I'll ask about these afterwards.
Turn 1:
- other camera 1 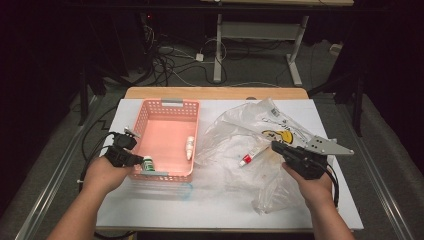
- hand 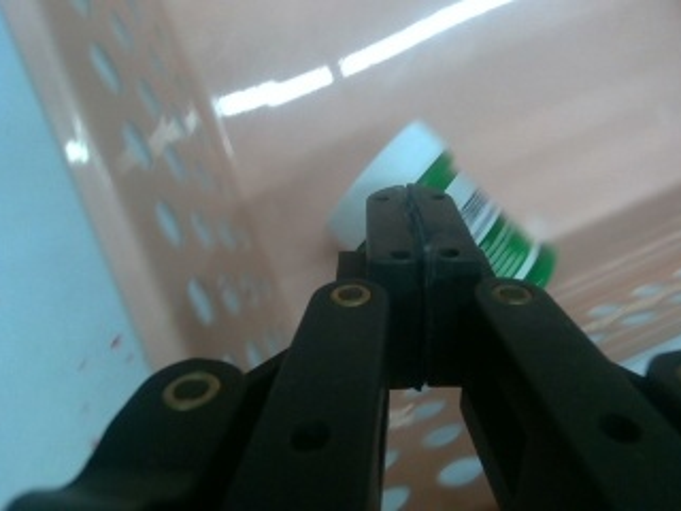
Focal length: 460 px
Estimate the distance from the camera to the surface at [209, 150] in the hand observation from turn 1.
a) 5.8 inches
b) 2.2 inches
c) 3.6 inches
a
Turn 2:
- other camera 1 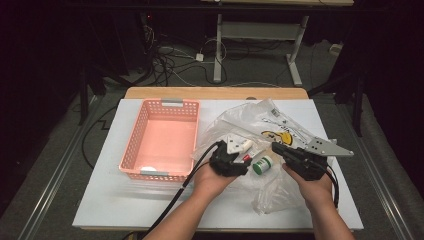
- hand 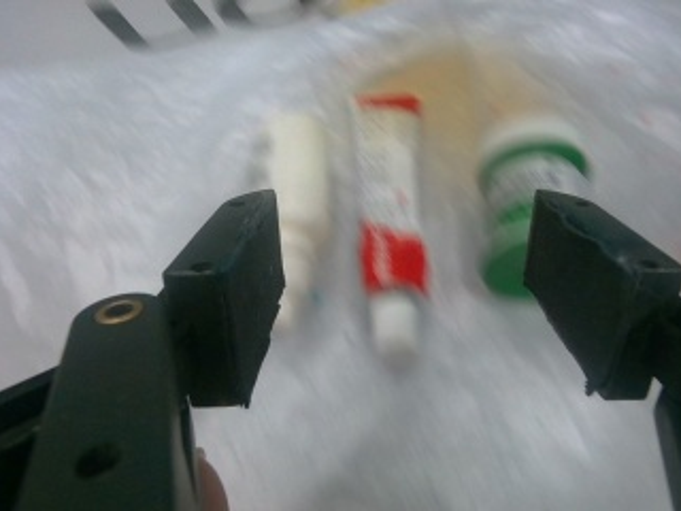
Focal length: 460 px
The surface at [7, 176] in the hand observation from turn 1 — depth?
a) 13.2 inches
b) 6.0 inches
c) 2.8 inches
b
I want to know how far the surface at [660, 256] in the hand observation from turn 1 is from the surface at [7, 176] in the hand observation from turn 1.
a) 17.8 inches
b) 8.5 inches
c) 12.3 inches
b
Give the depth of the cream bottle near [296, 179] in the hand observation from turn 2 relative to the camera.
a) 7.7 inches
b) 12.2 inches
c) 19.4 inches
a
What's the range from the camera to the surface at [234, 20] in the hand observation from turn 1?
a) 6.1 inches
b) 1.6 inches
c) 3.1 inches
a
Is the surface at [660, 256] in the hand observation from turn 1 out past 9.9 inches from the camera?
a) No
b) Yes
a
